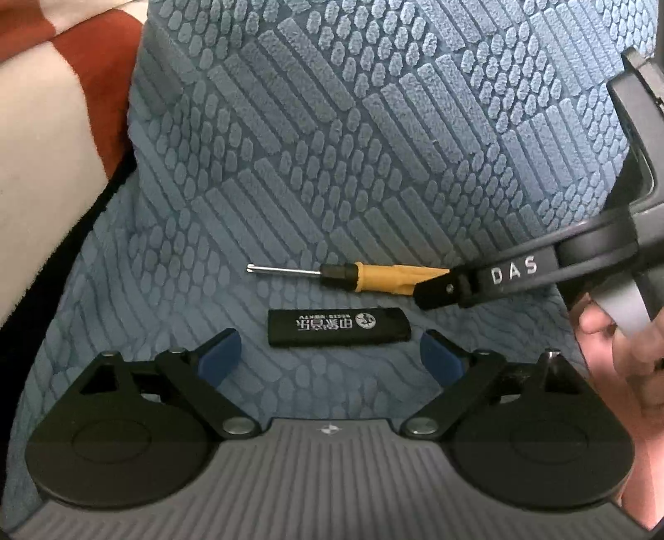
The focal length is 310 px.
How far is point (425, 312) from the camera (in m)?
0.20
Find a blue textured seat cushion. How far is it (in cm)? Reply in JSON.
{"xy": [332, 146], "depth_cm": 17.2}
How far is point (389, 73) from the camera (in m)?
0.15
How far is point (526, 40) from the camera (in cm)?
12.3
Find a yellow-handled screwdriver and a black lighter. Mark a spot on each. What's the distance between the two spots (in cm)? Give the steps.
Yellow-handled screwdriver: pixel (374, 276), depth ≈ 19.6 cm
Black lighter: pixel (338, 328), depth ≈ 17.4 cm
Gap in the image plane ≈ 3.6 cm
Depth gap = 19.6 - 17.4 = 2.2 cm
Straight-line distance = √(gap in the image plane² + depth gap²) = √(3.6² + 2.2²) = 4.2 cm
